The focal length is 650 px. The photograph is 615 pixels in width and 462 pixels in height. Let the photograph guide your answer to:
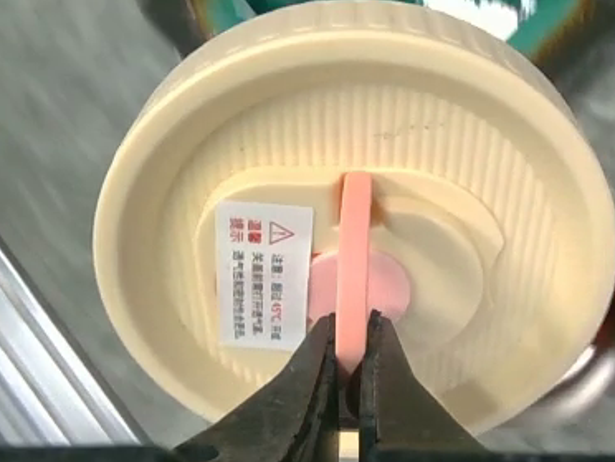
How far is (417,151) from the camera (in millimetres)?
129

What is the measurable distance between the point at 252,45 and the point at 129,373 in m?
0.362

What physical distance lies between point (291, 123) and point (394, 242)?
0.033 m

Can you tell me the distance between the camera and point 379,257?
13.7cm

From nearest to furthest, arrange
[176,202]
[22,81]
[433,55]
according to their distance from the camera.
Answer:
1. [433,55]
2. [176,202]
3. [22,81]

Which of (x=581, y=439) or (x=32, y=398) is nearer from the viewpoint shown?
(x=581, y=439)

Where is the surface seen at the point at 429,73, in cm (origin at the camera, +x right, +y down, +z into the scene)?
(2.2, -2.8, 11.7)

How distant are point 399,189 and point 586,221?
39 millimetres

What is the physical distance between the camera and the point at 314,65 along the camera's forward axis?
0.389ft

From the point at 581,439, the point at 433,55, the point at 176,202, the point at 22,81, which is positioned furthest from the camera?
the point at 22,81

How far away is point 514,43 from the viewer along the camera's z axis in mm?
327

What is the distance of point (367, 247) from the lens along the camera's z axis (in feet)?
0.416

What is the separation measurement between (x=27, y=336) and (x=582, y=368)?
0.365 meters

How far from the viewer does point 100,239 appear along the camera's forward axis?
0.472 ft

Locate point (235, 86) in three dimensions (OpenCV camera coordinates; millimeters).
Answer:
(-13, -26, 122)

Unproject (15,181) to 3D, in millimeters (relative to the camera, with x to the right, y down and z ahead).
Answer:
(-197, -33, 465)

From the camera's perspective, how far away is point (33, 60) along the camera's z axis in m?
0.453

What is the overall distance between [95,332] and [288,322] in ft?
1.087

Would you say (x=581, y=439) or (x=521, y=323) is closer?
(x=521, y=323)

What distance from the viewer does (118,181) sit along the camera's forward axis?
5.31 inches

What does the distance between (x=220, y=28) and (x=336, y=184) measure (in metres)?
0.281

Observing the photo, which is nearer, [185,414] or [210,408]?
[210,408]

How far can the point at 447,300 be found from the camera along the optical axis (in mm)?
143
